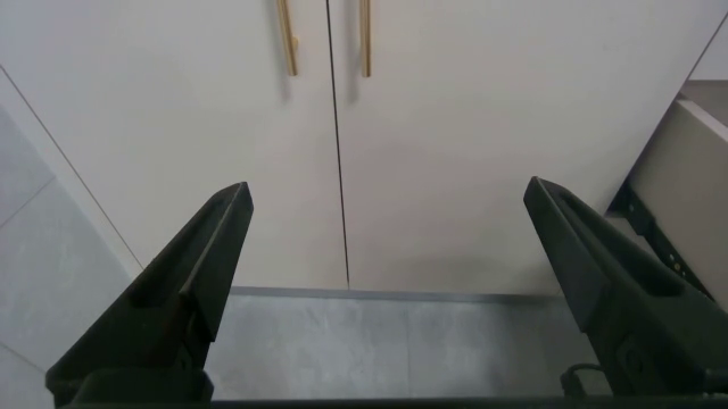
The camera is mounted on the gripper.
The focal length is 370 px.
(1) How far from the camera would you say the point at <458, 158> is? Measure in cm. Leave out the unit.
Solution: 47.6
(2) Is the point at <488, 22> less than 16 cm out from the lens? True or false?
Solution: False
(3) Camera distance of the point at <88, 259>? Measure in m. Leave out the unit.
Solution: 0.565
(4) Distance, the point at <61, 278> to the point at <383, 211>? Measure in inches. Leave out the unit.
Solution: 18.5
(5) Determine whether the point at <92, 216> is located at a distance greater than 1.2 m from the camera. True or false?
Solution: False
